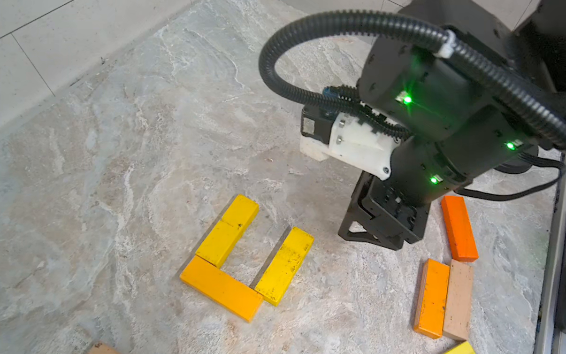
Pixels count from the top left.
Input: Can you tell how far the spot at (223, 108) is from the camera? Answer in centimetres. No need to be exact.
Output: The spot at (223, 108) sits about 51 cm away.
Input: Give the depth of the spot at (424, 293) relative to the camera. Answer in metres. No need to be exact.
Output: About 0.34 m from the camera.
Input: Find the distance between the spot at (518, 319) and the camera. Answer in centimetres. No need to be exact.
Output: That's 34 cm.
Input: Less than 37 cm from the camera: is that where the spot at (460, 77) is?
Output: yes
